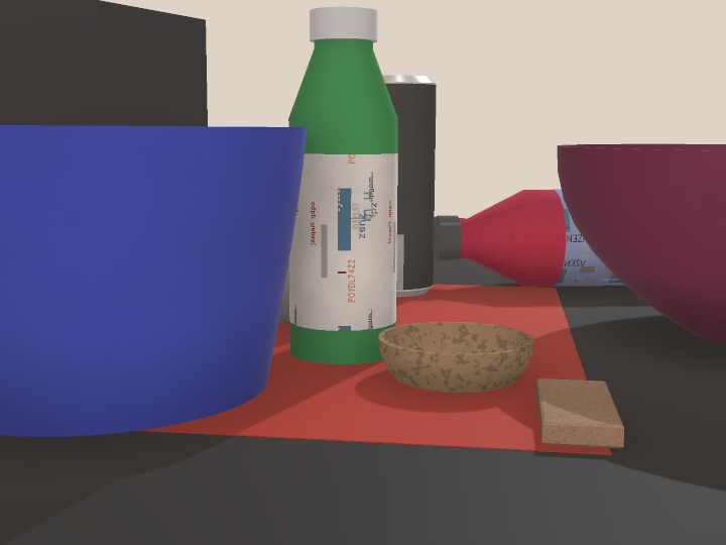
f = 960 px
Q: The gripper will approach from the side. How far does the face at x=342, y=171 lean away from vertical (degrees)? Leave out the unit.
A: 0
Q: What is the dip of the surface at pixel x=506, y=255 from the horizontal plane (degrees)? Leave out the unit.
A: 70
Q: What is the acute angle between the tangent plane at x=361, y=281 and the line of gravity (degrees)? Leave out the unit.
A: 0
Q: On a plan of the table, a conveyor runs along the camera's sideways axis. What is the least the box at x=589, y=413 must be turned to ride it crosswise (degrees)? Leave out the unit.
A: 8
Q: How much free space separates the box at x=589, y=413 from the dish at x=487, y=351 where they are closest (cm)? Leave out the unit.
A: 1.2
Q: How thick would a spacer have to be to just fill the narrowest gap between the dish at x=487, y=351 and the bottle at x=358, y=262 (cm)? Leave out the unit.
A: 0.8
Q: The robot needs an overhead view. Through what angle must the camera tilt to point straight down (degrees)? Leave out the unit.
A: 82
